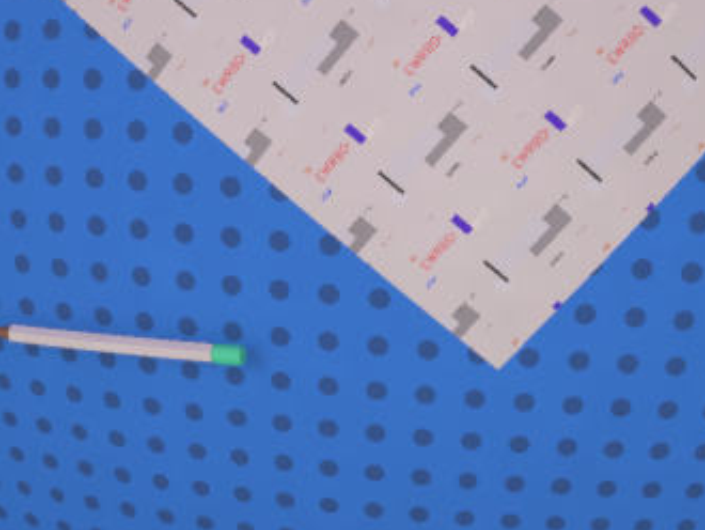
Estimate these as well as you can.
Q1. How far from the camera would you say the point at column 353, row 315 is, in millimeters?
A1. Approximately 349 mm.

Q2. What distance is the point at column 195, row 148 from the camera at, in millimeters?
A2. Approximately 338 mm.

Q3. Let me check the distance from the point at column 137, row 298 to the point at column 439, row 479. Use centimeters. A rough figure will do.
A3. Approximately 17 cm.

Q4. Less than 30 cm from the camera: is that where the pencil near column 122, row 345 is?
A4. No.

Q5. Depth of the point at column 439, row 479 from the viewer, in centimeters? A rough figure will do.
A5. Approximately 37 cm.

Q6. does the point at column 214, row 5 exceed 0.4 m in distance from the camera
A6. No.

